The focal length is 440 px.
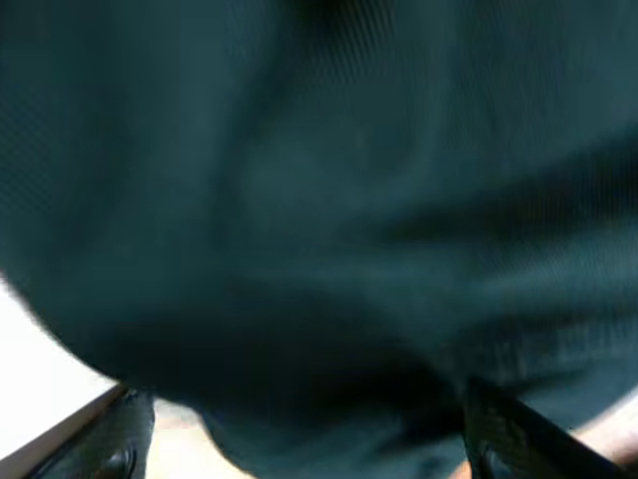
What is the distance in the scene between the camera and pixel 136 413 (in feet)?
0.282

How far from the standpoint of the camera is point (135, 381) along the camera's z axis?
0.095m

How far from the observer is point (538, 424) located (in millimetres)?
71

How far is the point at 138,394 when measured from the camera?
87mm

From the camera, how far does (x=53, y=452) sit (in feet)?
0.200

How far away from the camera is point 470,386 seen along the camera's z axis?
0.092 metres

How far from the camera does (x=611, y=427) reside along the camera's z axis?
221 millimetres

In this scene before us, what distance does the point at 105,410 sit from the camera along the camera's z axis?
74 millimetres
